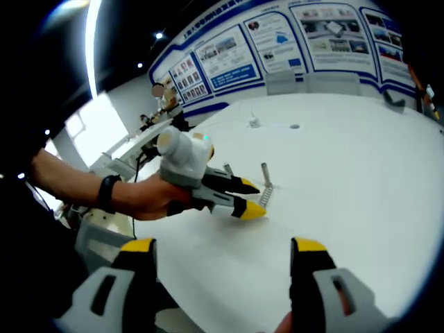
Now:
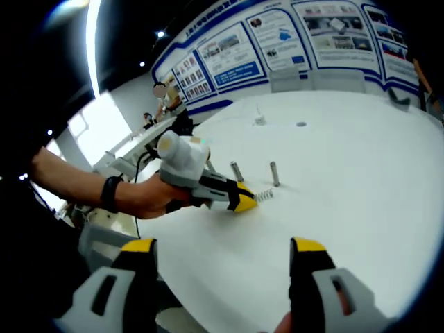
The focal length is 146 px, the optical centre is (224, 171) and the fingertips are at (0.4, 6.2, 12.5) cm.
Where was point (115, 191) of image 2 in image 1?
[112, 190]
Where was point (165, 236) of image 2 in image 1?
[164, 237]
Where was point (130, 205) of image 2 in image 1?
[127, 205]
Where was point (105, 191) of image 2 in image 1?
[101, 190]
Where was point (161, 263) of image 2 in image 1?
[160, 263]
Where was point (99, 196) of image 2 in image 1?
[96, 196]
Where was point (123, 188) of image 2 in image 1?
[121, 187]
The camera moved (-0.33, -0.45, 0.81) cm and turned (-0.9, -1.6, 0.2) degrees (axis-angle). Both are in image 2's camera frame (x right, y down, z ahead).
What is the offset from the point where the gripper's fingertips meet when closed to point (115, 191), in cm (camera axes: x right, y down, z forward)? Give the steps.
In image 1: (112, 190)
Lens distortion: too large to triangulate
Depth by eye ≈ 18.3 cm
Right of the camera ≈ -17.2 cm
Down from the camera ≈ 3.0 cm
From the fingertips = (right, down, depth) - fingertips = (-17.2, 3.0, 18.3) - (0.4, 6.2, 12.5) = (-17.6, -3.2, 5.8) cm
Between the fingers? no
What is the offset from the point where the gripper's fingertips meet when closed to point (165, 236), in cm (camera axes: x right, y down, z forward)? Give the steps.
In image 1: (164, 237)
Lens distortion: too large to triangulate
Depth by eye ≈ 30.0 cm
Right of the camera ≈ -13.9 cm
Down from the camera ≈ 15.3 cm
From the fingertips = (right, down, depth) - fingertips = (-13.9, 15.3, 30.0) - (0.4, 6.2, 12.5) = (-14.3, 9.1, 17.5) cm
Between the fingers? no
